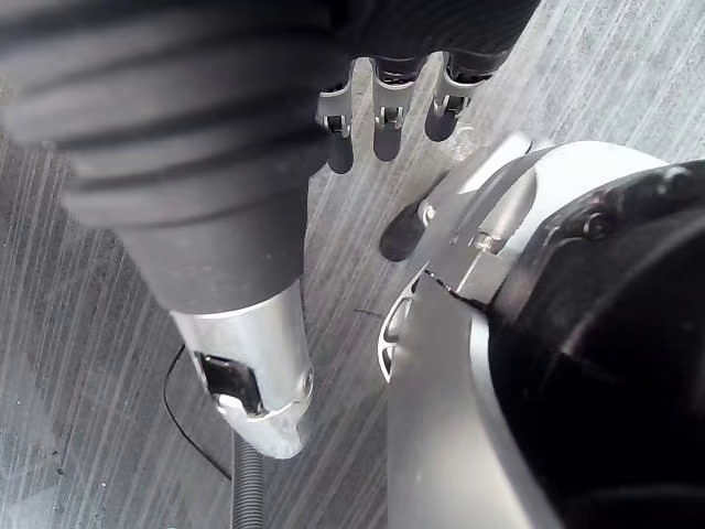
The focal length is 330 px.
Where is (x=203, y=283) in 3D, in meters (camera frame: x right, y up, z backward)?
(-0.023, -0.001, -0.053)

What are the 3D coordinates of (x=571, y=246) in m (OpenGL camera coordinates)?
(0.057, 0.008, -0.084)

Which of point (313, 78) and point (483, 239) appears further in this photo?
point (483, 239)

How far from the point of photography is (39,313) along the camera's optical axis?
776 mm

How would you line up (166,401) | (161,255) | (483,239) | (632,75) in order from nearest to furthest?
(161,255)
(483,239)
(632,75)
(166,401)

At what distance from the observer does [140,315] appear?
72.2cm

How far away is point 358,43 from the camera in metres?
0.06

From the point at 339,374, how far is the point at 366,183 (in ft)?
1.25

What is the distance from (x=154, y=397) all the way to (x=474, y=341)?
875mm

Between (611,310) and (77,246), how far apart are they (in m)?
0.90

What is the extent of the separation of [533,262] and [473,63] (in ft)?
0.30

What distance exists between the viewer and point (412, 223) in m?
0.59

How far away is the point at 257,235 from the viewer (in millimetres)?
53

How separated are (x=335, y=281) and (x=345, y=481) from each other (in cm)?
44.5

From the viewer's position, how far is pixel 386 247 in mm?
614

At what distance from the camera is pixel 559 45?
51.8 cm

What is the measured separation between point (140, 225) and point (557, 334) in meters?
0.09

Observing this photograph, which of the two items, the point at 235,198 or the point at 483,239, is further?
the point at 483,239

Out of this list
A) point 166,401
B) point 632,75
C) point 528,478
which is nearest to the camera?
point 528,478

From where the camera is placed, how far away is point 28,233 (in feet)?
2.39

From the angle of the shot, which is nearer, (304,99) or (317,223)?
(304,99)

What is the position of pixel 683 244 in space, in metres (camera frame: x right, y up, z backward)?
(0.068, 0.007, -0.066)

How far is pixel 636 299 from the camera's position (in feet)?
0.22
